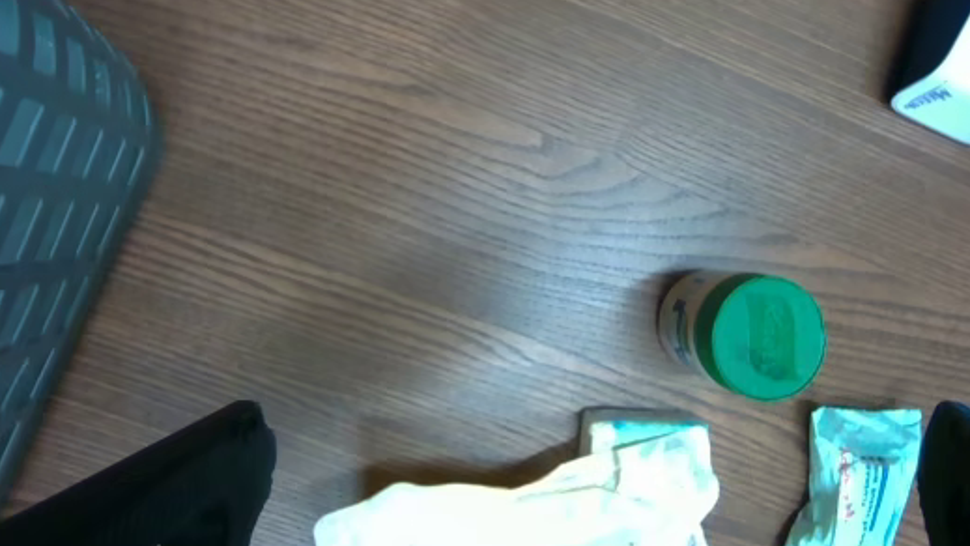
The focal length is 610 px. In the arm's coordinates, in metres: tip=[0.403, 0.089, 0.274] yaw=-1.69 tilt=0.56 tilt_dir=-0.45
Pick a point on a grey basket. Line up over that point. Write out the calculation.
Grey basket: at (62, 118)
Where the gripper would land: (472, 311)
Error right in the picture ≈ -0.159 m
Error up in the picture ≈ 0.080 m
Picture right, in the arm's axes = (cos(yaw), sin(yaw)) = (cos(-1.69), sin(-1.69)) = (-0.119, -0.993)
Picture up, in the arm's axes = (-sin(yaw), cos(yaw)) = (0.993, -0.119)
Move = error right * picture right + error up * picture up = -0.159 * (-0.119, -0.993) + 0.080 * (0.993, -0.119) = (0.098, 0.148) m
Goal = tip + move = (0.403, 0.089) + (0.098, 0.148) = (0.501, 0.237) m
Length of the move = sqrt(0.098^2 + 0.148^2) = 0.178 m
Lined up to begin with (within 0.02 m)? 0.178 >= 0.02, so no
